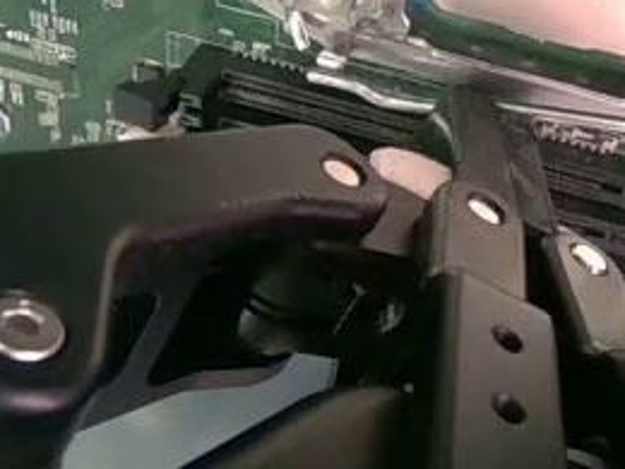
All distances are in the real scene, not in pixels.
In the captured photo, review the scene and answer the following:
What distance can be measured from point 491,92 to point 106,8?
6.9 centimetres

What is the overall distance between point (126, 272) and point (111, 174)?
1.1 cm

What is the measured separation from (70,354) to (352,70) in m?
0.10

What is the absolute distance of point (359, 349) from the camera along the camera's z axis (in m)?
0.11

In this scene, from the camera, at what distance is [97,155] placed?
0.309 ft

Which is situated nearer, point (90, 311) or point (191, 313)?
point (90, 311)

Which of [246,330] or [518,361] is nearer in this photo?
[518,361]

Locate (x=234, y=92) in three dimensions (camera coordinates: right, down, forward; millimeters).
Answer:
(-13, -25, 166)

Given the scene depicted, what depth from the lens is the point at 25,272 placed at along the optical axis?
0.254 feet

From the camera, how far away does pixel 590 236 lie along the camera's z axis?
0.16 meters

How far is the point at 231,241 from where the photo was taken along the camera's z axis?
0.320 feet

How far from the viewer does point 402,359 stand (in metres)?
0.10

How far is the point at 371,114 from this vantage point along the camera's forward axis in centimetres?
16.2

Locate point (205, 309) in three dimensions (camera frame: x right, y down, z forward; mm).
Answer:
(-11, 8, 106)

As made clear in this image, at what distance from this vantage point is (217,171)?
101 mm

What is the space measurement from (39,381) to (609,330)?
6.7cm

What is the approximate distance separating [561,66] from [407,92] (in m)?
0.03

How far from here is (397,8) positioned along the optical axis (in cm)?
14.4

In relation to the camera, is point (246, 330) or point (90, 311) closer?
point (90, 311)

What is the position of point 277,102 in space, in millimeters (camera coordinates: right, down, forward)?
(-6, -23, 165)
